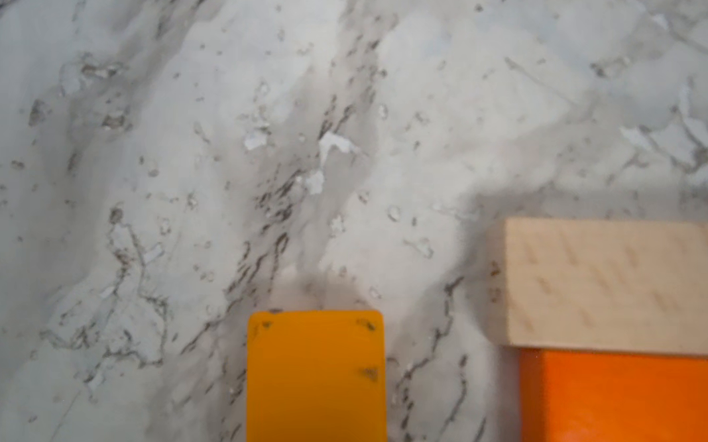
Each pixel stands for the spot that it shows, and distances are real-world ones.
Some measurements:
How much distance lies between point (347,250) and point (476,169), point to point? Roughly is fine.

4 cm

How far away from the viewer does point (278,209) sit? Roughly is fine.

11 cm

What is the direct line distance between point (225,99) and point (378,260)? Roughly is fine.

6 cm

what depth is point (347,250) at
Roughly is fine.

11 cm

What is the distance between the camera and point (462,331)? Roughly is fine.

11 cm

What is the true 3D distance from point (462,331) to point (205,191)? Roughly is fine.

7 cm

